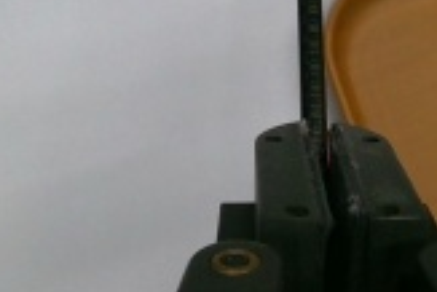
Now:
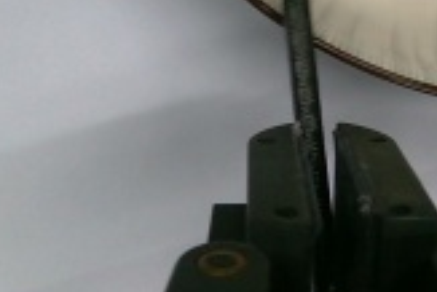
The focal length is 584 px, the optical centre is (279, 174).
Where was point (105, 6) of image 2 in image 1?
out of view
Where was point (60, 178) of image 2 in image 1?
out of view
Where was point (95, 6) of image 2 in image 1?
out of view
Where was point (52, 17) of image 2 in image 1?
out of view
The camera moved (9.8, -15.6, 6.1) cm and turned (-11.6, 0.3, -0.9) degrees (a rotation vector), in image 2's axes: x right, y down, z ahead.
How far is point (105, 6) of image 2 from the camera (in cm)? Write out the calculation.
Match in image 1: out of view, so can't triangulate
Depth by eye ≈ 13.7 cm
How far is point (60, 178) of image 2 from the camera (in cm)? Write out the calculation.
Match in image 1: out of view, so can't triangulate
Depth by eye ≈ 13.4 cm
